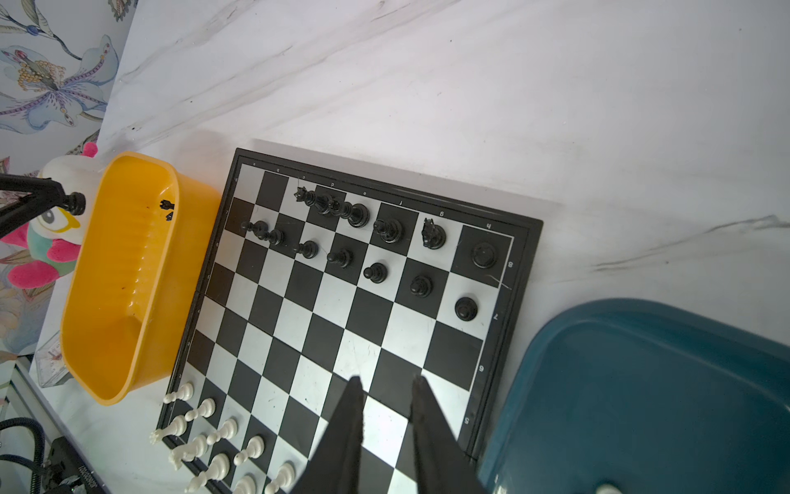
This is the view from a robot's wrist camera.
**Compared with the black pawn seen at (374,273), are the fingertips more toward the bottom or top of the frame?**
bottom

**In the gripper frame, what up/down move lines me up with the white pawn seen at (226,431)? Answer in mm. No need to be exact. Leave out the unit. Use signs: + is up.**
-186

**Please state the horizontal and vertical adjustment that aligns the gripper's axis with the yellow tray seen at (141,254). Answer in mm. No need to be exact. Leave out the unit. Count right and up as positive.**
[-334, -109]

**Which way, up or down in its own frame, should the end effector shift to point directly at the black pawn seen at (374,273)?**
down

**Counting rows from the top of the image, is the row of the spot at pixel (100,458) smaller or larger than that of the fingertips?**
larger

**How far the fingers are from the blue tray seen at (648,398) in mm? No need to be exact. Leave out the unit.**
185

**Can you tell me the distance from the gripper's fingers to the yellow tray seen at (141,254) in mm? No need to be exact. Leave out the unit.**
444

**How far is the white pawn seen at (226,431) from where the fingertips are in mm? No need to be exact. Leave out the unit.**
256

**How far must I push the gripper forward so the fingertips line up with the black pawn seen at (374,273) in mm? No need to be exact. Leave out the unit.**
115

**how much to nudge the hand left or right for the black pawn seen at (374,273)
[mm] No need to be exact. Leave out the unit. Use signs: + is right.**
-5

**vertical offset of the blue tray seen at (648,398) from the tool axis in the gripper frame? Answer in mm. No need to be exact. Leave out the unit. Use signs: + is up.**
-74

